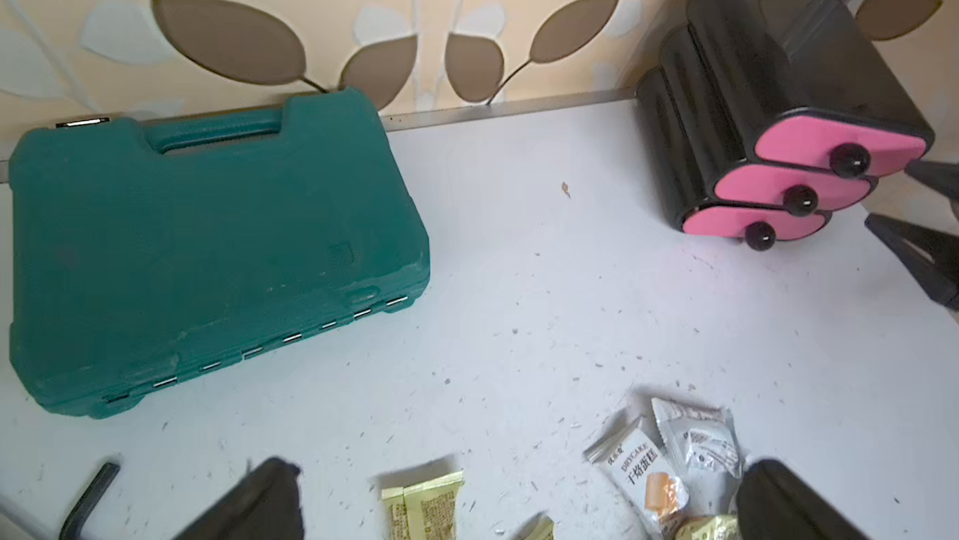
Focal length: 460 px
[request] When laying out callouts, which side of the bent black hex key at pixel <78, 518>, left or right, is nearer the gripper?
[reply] Right.
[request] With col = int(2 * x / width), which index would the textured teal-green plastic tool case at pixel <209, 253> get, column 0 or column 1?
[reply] Column 0.
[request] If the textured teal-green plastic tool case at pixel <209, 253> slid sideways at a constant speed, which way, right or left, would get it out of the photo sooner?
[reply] Left.
